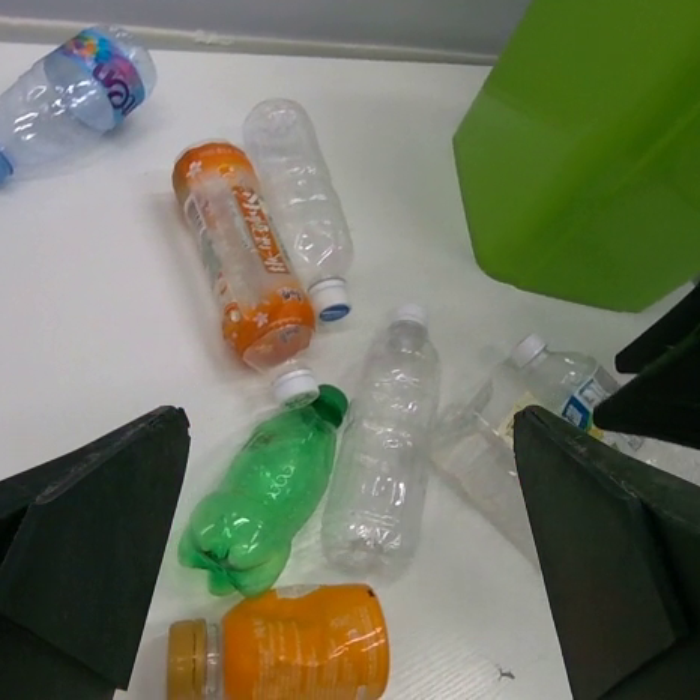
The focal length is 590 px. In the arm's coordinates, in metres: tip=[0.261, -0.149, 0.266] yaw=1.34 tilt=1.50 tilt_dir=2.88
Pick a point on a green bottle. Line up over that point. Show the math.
Green bottle: pixel (244, 526)
Where the gripper would land: (197, 607)
Gap right in the picture ≈ 0.010 m
Gap up in the picture ≈ 0.030 m
Picture right, in the arm's axes = (cos(yaw), sin(yaw)) = (cos(1.34), sin(1.34)) = (0.229, 0.973)
Picture up, in the arm's axes = (-sin(yaw), cos(yaw)) = (-0.973, 0.229)
Move = gap right × picture right + gap up × picture up = 0.010 × (0.229, 0.973) + 0.030 × (-0.973, 0.229) = (-0.027, 0.017) m
Goal = tip + move = (0.261, -0.149) + (-0.027, 0.017) = (0.234, -0.132) m
Distance to move = √((-0.027)² + 0.017²) = 0.032 m
Lined up before the move (within 0.02 m)? 0.032 ≥ 0.02, so no
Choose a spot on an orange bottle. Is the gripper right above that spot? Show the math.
Orange bottle: pixel (268, 313)
Where the gripper would land: (197, 607)
Gap right in the picture ≈ 0.009 m
Gap up in the picture ≈ 0.179 m
Picture right, in the arm's axes = (cos(yaw), sin(yaw)) = (cos(1.34), sin(1.34)) = (0.229, 0.973)
Picture up, in the arm's axes = (-sin(yaw), cos(yaw)) = (-0.973, 0.229)
Move = gap right × picture right + gap up × picture up = 0.009 × (0.229, 0.973) + 0.179 × (-0.973, 0.229) = (-0.172, 0.050) m
Goal = tip + move = (0.261, -0.149) + (-0.172, 0.050) = (0.089, -0.099) m
Distance to move = √((-0.172)² + 0.050²) = 0.179 m
Lined up (within 0.02 m)? 0.179 ≥ 0.02, so no
